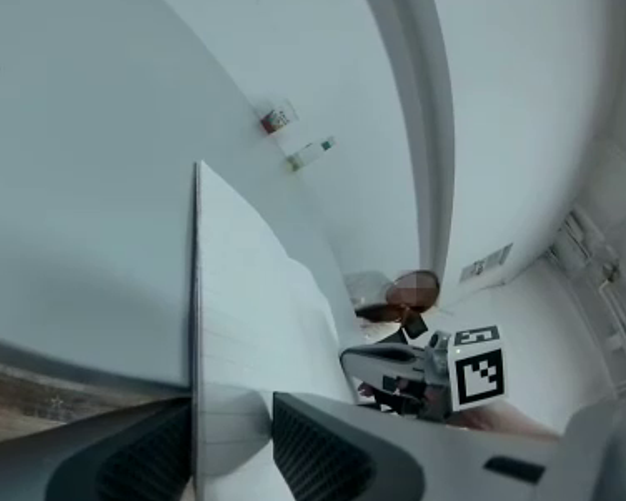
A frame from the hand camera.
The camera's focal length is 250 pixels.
depth at pixel (367, 378): 0.298m
front-most of pixel (215, 148), pixel (217, 52): pixel (215, 148)
distance camera to pixel (462, 277): 2.452m
distance from camera to pixel (85, 77): 0.087m
depth at pixel (437, 162): 1.402m
pixel (215, 148)–pixel (367, 378) distance: 0.314m
